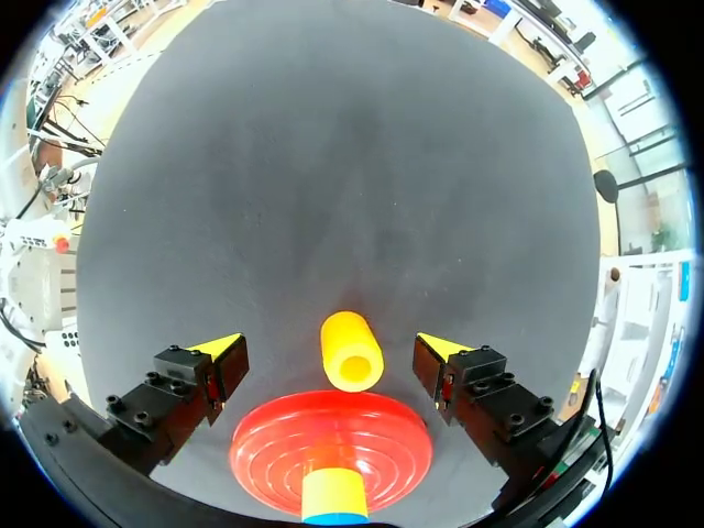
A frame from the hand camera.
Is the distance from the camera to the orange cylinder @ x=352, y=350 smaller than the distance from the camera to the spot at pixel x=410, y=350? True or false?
true
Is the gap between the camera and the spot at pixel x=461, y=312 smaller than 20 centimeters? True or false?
true
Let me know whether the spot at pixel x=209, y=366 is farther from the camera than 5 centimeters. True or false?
true
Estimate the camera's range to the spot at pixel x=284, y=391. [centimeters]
~13.9 centimeters
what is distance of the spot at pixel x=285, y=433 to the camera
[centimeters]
~11.6 centimeters
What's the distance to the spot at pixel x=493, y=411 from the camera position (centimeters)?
~4.0 centimeters
